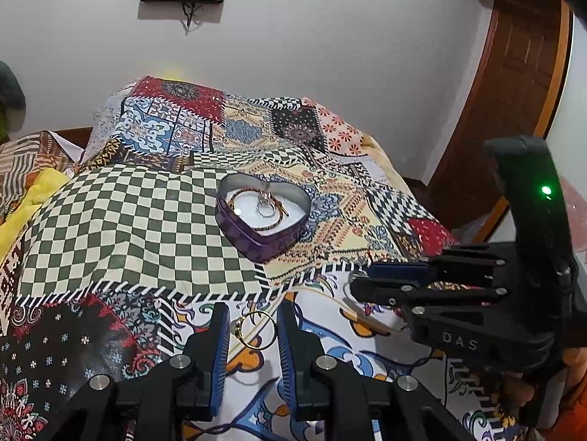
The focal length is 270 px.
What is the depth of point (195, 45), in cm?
104.8
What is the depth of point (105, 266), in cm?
19.2
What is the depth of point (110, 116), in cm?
46.6
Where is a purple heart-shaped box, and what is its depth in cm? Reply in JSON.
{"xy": [257, 247], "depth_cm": 24.3}
